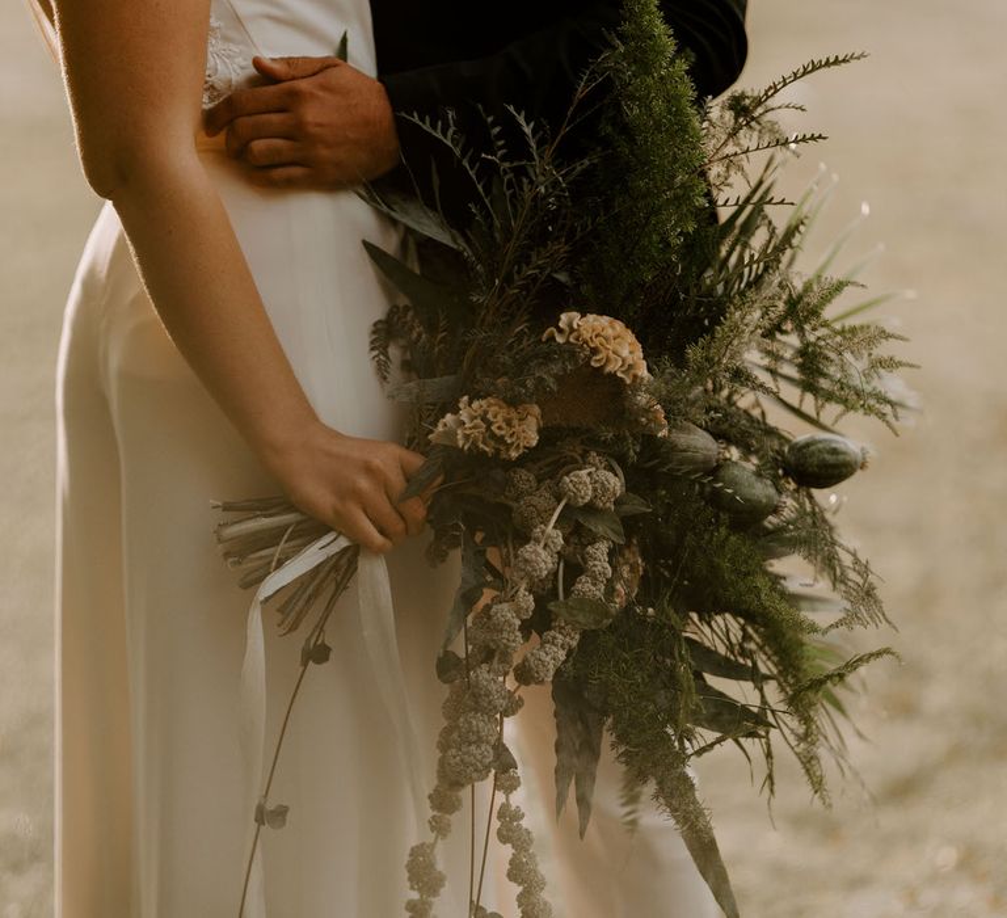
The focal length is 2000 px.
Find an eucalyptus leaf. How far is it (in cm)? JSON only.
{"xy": [576, 748], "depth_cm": 147.6}
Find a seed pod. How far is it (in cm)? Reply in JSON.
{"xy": [822, 459], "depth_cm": 157.7}
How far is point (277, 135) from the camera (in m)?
1.46
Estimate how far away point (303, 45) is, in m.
1.50
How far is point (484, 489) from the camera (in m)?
1.46
